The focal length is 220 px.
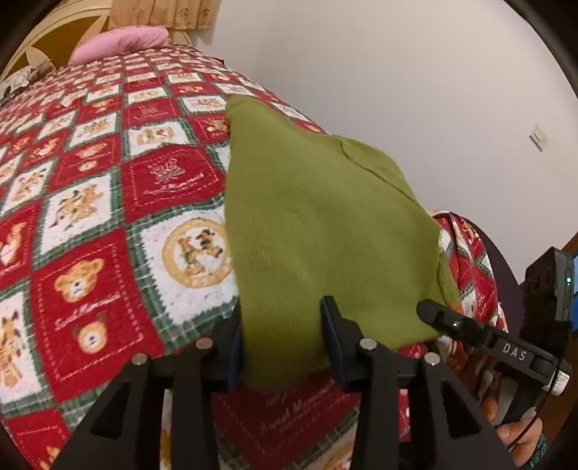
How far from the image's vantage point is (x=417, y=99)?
71.7cm

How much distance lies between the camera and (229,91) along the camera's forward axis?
1.192 ft

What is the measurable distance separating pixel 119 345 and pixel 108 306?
2.5 cm

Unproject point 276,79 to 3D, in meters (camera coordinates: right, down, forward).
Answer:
(-0.040, -1.284, 1.344)

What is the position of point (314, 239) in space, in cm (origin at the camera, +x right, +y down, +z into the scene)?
(1.9, -0.5, 12.8)

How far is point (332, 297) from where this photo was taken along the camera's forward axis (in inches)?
4.40

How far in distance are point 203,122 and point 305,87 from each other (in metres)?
1.325

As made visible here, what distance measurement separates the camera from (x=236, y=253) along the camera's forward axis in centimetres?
11.3

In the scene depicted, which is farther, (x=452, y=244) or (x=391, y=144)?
(x=391, y=144)

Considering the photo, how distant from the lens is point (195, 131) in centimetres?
23.3

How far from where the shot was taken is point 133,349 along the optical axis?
9.3cm

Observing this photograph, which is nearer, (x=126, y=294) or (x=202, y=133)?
(x=126, y=294)

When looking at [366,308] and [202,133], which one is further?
[202,133]

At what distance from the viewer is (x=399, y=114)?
0.827 metres

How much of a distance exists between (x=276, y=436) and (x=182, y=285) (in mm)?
107

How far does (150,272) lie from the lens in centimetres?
12.0

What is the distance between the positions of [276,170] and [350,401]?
6.36 inches

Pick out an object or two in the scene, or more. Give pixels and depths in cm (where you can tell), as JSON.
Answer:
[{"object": "white wall", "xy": [397, 72], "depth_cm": 71.3}, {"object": "pink pillow", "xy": [119, 43]}, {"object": "small green knitted garment", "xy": [310, 224], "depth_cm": 13.1}]
